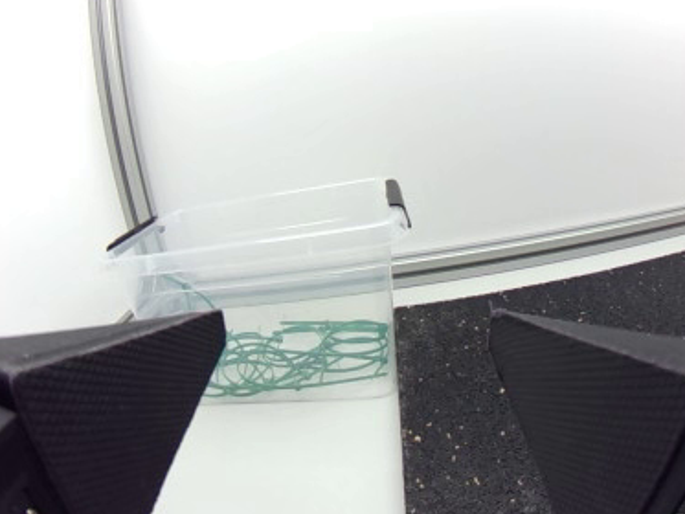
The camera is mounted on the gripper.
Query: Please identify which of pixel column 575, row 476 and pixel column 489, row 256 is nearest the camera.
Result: pixel column 575, row 476
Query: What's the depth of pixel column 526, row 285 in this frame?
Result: around 52.8 cm
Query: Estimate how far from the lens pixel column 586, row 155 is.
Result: around 55.2 cm
